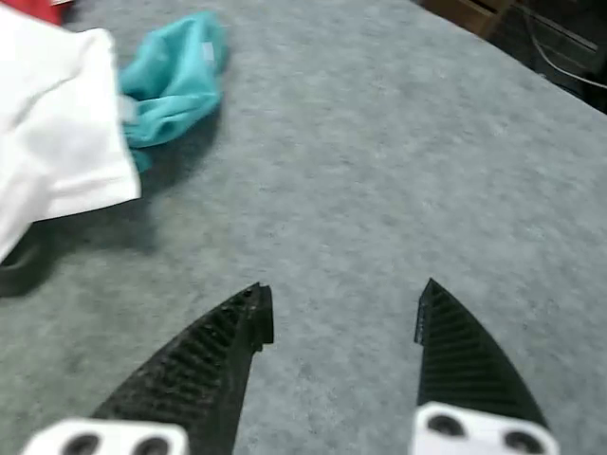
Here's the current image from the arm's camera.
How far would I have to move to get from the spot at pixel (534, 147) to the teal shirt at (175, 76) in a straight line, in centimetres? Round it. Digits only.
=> 24
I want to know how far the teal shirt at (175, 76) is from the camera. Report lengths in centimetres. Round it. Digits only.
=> 28
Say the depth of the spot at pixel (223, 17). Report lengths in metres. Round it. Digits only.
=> 0.31
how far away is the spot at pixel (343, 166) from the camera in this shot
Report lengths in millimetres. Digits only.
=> 288
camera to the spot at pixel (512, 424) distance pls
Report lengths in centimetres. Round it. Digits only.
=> 8
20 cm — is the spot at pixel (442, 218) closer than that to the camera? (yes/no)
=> no
